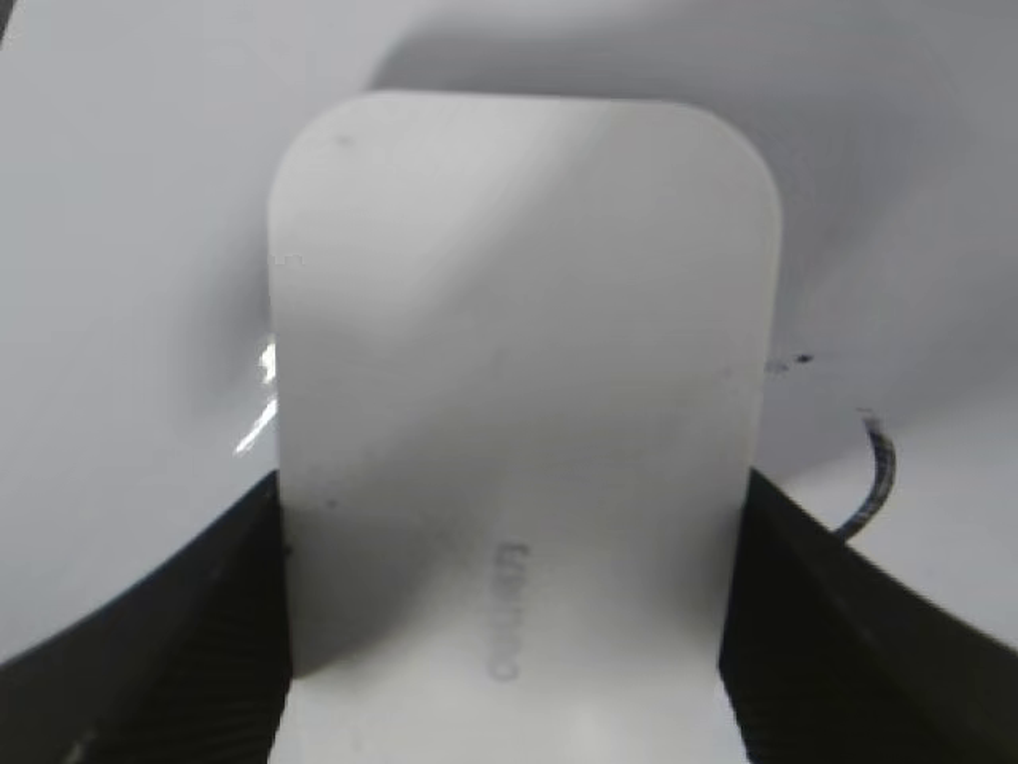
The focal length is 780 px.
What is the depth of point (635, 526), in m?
0.105
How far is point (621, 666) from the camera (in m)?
0.111
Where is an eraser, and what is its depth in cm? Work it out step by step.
Position in the image: (517, 352)
Edges: (280, 428), (756, 428)
Span in the image = 756 - 280 = 476 px
Actual span ~ 6.2 cm
Distance from the camera = focal length * actual span / span in the image = 780 * 6.2 / 476 = 10.2 cm
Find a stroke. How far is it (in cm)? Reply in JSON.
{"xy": [878, 470], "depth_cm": 14.4}
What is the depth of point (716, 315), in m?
0.098
